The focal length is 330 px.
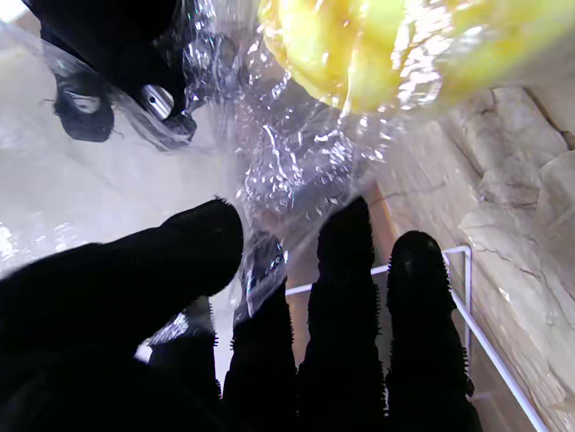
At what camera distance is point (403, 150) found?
1.185ft

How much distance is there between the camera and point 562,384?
0.601ft

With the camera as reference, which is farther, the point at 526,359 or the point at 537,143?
the point at 526,359

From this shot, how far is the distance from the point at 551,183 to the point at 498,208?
48 mm

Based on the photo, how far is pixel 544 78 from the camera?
14.0 cm

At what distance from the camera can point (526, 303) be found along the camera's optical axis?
19.4 cm

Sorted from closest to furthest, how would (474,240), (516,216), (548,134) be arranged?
1. (548,134)
2. (516,216)
3. (474,240)

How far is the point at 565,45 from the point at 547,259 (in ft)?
0.315

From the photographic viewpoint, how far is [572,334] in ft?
0.534

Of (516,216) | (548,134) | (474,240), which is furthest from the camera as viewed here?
(474,240)

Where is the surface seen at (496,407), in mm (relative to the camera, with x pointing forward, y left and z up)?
(330, -208, -191)

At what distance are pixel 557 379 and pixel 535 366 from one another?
2.2 cm

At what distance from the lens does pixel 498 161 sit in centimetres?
18.6

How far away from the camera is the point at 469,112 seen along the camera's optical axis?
0.200 m

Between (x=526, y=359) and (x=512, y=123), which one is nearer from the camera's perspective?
(x=512, y=123)

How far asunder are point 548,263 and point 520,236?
21mm

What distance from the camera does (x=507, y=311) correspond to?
0.225m

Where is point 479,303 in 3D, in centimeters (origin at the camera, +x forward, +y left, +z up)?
(27.2, -15.5, -7.1)

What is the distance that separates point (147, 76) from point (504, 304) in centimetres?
25.6

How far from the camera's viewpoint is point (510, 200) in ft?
0.598

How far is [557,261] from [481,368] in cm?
23.6

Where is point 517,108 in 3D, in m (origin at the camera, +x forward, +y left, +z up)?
(0.159, -0.106, 0.050)

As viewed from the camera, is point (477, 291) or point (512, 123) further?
point (477, 291)
